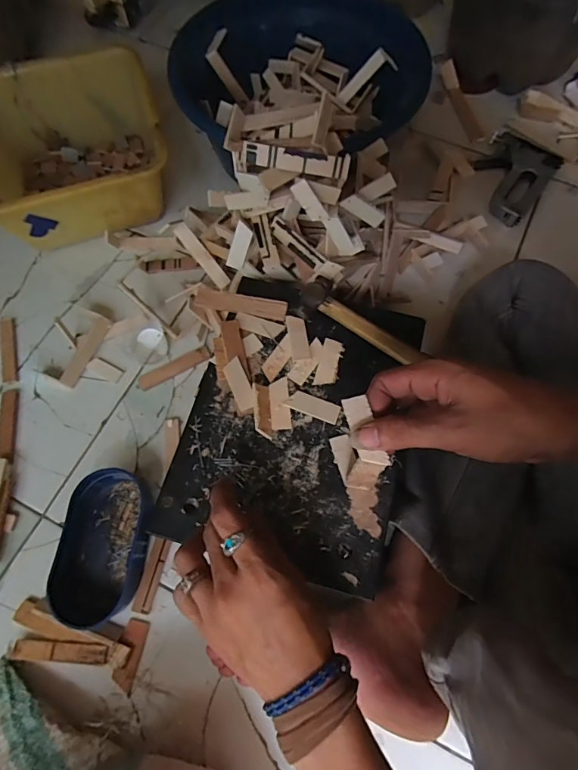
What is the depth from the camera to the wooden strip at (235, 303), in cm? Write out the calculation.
Edge pixels: (194, 295), (286, 313)
Actual span parallel to the image plane ≈ 10.0 cm
Span in the image = √((286 − 194)² + (313 − 295)²) = 94 px
Focal length ≈ 430 px
Depth = focal length × actual span ÷ span in the image = 430 × 10.0 ÷ 94 = 45.7 cm
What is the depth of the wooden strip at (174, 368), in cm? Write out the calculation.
Edge pixels: (137, 386), (208, 351)
Actual span parallel to the image plane ≈ 10.5 cm
Span in the image = √((208 − 137)² + (386 − 351)²) = 79 px
Depth = focal length × actual span ÷ span in the image = 430 × 10.5 ÷ 79 = 57.2 cm
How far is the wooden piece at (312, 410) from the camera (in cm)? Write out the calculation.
Edge pixels: (288, 397), (339, 416)
Actual span parallel to the image plane ≈ 5.2 cm
Span in the image = √((339 − 288)² + (416 − 397)²) = 54 px
Depth = focal length × actual span ÷ span in the image = 430 × 5.2 ÷ 54 = 41.4 cm
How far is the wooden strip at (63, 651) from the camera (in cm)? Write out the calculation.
Edge pixels: (10, 648), (108, 658)
Actual span parallel to the image plane ≈ 10.3 cm
Span in the image = √((108 − 10)² + (658 − 648)²) = 99 px
Depth = focal length × actual span ÷ span in the image = 430 × 10.3 ÷ 99 = 44.7 cm
